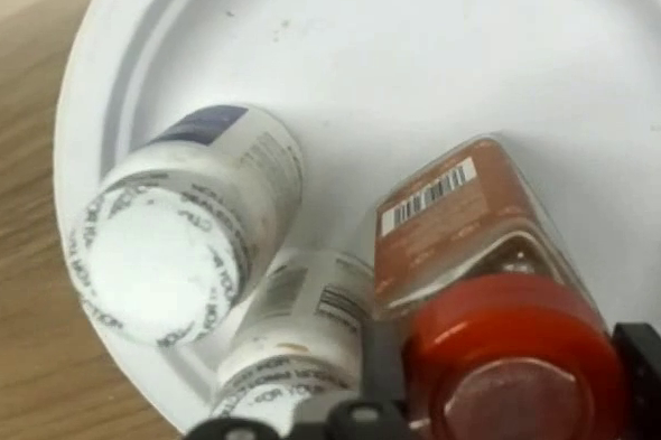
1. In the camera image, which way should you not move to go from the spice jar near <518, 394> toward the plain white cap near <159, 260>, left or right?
right
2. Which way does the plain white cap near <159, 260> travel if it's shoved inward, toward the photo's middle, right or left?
right
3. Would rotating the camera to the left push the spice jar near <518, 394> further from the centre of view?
yes
